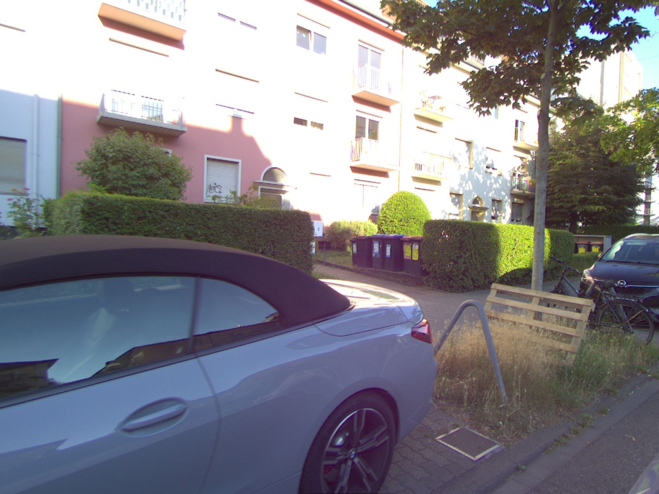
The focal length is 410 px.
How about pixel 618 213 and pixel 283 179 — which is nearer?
pixel 283 179

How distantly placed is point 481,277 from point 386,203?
24.6ft

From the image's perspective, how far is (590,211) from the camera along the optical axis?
2560cm

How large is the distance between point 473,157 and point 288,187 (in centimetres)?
1240

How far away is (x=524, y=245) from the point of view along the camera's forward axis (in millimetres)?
11430

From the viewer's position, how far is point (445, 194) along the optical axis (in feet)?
70.8

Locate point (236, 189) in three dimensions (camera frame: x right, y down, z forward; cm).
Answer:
(-332, -197, 1482)

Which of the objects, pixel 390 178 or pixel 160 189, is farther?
pixel 390 178

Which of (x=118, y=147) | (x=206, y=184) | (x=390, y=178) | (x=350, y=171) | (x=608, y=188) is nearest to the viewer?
(x=118, y=147)

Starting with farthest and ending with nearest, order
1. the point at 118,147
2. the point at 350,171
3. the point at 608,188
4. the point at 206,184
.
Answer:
1. the point at 608,188
2. the point at 350,171
3. the point at 206,184
4. the point at 118,147

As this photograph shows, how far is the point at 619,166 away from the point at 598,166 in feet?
3.48

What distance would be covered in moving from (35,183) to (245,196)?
17.9 ft

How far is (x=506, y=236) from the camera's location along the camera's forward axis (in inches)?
430

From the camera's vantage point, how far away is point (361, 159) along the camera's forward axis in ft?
55.8

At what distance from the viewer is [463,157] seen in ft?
74.1

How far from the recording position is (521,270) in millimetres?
11625

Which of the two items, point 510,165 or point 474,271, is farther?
point 510,165

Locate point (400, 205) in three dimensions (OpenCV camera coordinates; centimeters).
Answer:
(293, -164, 1661)

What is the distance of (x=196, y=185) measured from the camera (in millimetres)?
13860

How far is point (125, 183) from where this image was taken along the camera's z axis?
992cm

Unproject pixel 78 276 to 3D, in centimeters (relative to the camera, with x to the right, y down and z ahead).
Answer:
(-94, 11, 158)

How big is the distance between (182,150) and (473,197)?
16139mm

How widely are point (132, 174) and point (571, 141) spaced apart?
24697mm
